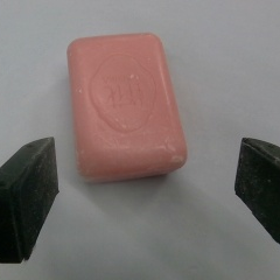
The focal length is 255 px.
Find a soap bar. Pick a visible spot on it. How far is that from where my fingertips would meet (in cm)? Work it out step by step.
Where the fingertips would meet: pixel (146, 154), depth ≈ 11.2 cm
Soap bar: pixel (125, 105), depth ≈ 11.9 cm
Forward = object depth - fingertip depth = 11.9 - 11.2 = 0.7 cm
Right of the fingertips ≈ -0.9 cm
Down from the fingertips ≈ -2.3 cm
Straight-line distance = sqrt(forward^2 + right^2 + down^2) = sqrt(0.7^2 + (-0.9)^2 + (-2.3)^2) = 2.6 cm
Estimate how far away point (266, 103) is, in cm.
15.3
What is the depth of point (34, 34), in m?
0.17
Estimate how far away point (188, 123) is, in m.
0.15
